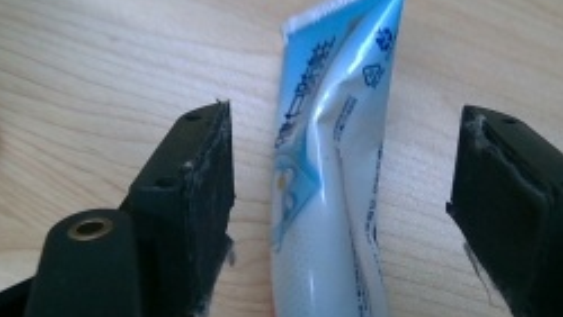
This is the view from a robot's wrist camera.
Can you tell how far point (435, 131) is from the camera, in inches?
6.9

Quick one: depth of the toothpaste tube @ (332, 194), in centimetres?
12.8

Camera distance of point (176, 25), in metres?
0.184

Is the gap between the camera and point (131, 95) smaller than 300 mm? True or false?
true

